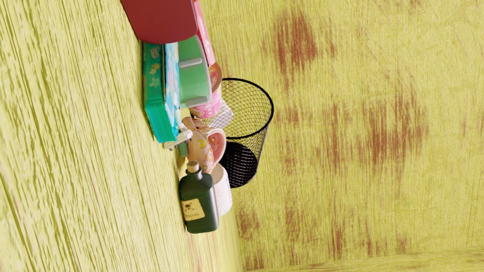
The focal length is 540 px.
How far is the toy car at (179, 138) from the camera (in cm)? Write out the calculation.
Edge pixels: (184, 125), (164, 148)
Physical span parallel to the image plane ≈ 5.0 cm
Span in the image = sqrt((184 - 164)^2 + (148 - 125)^2) = 30 px
Distance from the camera = focal length * physical span / span in the image = 540 * 5.0 / 30 = 90.0 cm
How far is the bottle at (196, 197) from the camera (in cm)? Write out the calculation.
Edge pixels: (191, 161), (202, 233)
Physical span parallel to the image plane ≈ 12.9 cm
Span in the image = sqrt((202 - 191)^2 + (233 - 161)^2) = 73 px
Distance from the camera = focal length * physical span / span in the image = 540 * 12.9 / 73 = 95.4 cm
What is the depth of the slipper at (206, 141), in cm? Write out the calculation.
Edge pixels: (203, 122), (203, 171)
Physical span parallel to the image plane ≈ 9.7 cm
Span in the image = 171 - 122 = 49 px
Distance from the camera = focal length * physical span / span in the image = 540 * 9.7 / 49 = 106.9 cm
